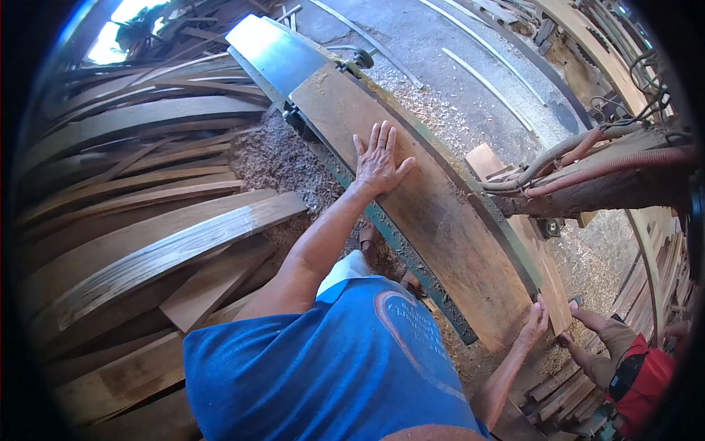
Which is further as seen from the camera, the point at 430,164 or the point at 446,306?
the point at 446,306

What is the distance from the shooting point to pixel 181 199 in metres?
0.995

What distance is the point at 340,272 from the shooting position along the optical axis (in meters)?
0.701

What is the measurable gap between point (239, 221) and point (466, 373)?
1791 millimetres

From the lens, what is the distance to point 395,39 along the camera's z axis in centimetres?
127.8

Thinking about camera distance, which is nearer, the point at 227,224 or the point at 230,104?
the point at 227,224

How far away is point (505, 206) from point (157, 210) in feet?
5.314

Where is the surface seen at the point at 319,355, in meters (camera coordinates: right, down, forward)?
(-0.034, 0.111, 0.170)

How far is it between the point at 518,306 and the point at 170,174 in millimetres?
1698

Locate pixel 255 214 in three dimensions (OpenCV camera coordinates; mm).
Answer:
(-566, -67, 1136)

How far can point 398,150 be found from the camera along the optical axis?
49.2 cm

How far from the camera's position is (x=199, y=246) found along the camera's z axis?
85.1cm

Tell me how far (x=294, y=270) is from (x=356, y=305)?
0.335 ft

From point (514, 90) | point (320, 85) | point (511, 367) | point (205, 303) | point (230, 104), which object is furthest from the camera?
point (230, 104)

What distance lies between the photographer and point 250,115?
138.5 centimetres

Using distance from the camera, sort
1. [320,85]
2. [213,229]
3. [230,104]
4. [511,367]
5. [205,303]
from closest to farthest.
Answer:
[511,367]
[320,85]
[205,303]
[213,229]
[230,104]

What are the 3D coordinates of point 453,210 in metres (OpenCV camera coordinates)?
(0.204, -0.036, 0.461)

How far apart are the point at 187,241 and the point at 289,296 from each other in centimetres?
90.0

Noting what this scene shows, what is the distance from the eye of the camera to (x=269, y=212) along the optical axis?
120.7 centimetres

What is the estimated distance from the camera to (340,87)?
529mm

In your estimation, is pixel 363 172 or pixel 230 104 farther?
pixel 230 104

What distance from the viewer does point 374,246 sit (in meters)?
1.287

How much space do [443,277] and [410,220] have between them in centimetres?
14.7
